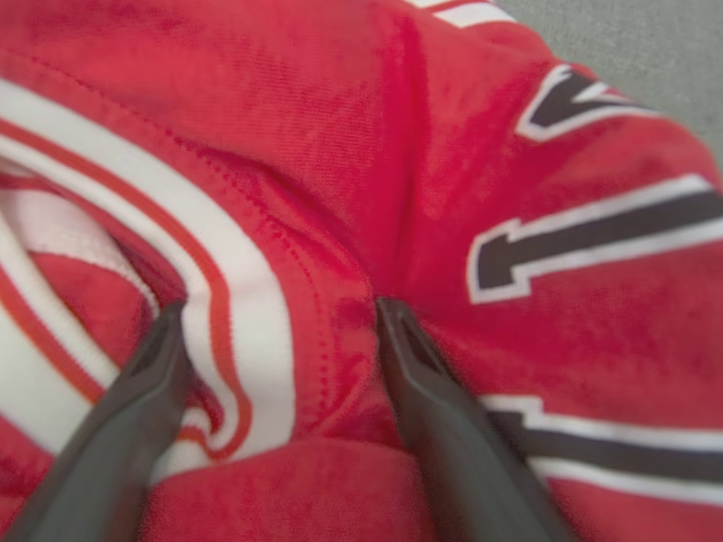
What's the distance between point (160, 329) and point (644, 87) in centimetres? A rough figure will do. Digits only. 15
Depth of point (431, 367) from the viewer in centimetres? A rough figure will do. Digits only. 8
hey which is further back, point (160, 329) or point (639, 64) point (639, 64)
